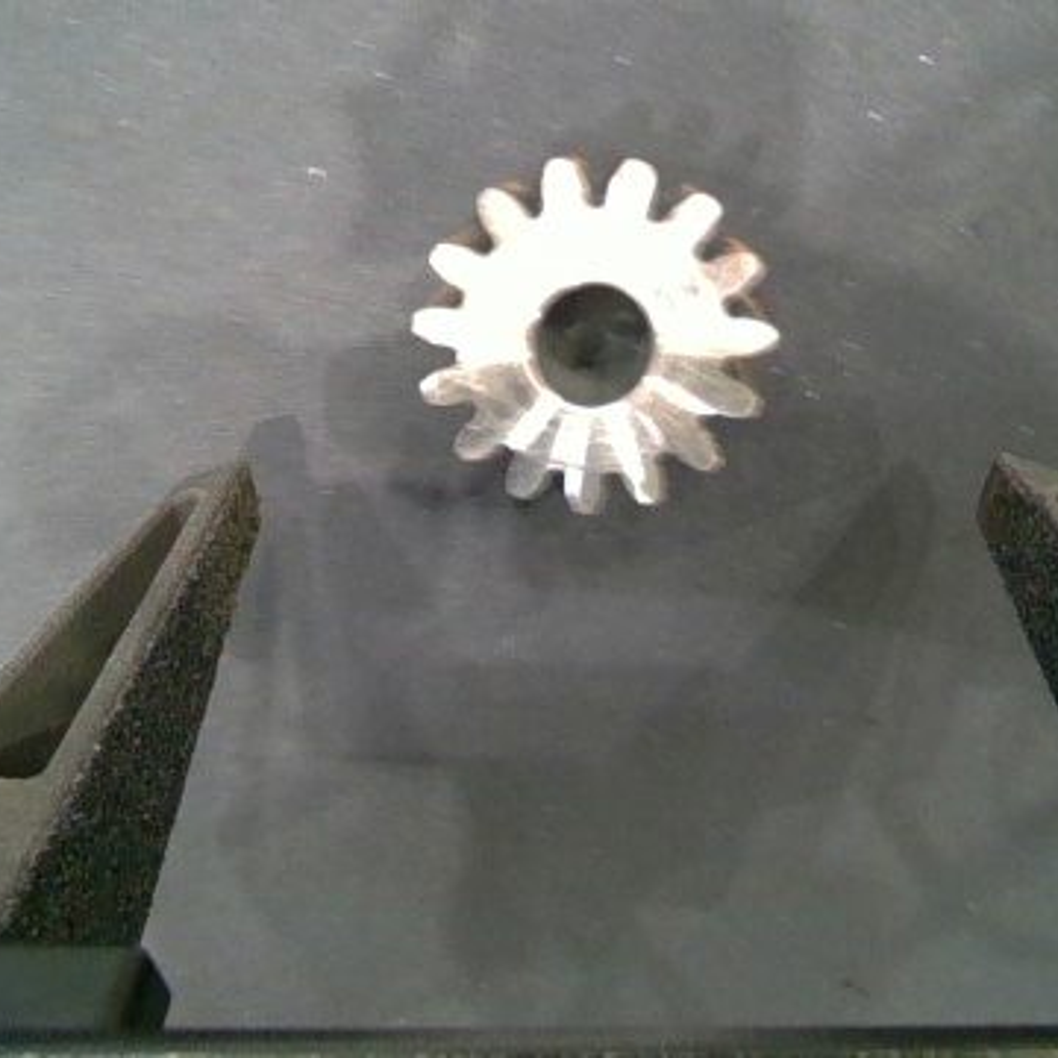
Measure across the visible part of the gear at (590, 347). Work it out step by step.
Real size ≈ 3.7 cm
Edge pixels: (558, 470), (638, 163)
Size in the image = √((638 − 558)² + (470 − 163)²) = 317 px
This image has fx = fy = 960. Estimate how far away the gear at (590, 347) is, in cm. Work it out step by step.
Distance = focal length × real size ÷ size in the image = 960 × 3.7 ÷ 317 = 11.2 cm
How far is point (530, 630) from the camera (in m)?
0.156
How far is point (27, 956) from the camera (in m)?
0.061
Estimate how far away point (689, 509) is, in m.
0.146
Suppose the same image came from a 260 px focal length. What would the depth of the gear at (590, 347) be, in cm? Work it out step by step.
Distance = focal length × real size ÷ size in the image = 260 × 3.7 ÷ 317 = 3.0 cm
